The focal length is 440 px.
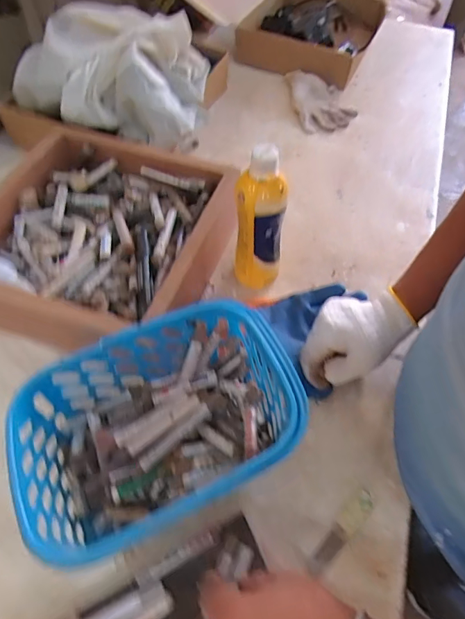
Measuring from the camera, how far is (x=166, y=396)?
47.7 centimetres

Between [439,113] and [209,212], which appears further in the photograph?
[439,113]

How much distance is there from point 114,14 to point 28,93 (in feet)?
0.637

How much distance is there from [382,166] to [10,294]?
61.9 cm

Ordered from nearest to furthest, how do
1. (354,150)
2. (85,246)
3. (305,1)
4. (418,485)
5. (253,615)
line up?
(253,615), (418,485), (85,246), (354,150), (305,1)

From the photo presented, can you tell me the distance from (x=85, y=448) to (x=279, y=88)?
2.465 ft

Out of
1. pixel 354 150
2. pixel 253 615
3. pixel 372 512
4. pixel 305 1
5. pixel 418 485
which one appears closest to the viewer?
pixel 253 615

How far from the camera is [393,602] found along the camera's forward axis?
1.415ft

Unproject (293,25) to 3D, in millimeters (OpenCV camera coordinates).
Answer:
(136, -631, 894)

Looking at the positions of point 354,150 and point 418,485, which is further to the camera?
point 354,150

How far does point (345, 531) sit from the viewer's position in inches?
18.08

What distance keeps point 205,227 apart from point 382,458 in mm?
342

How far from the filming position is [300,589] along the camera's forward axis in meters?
0.352

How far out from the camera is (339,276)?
631mm

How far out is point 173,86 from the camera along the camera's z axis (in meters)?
0.676

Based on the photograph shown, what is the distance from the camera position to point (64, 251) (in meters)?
0.568

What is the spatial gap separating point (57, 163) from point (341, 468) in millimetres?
557

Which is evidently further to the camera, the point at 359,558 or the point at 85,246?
the point at 85,246

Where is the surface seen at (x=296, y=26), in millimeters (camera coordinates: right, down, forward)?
(142, -628, 892)

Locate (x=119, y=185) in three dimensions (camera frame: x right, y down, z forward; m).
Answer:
(-0.169, -0.189, 0.651)

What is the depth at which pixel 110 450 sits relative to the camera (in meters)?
0.458

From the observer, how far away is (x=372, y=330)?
0.493 meters

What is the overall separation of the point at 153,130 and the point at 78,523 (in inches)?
20.51
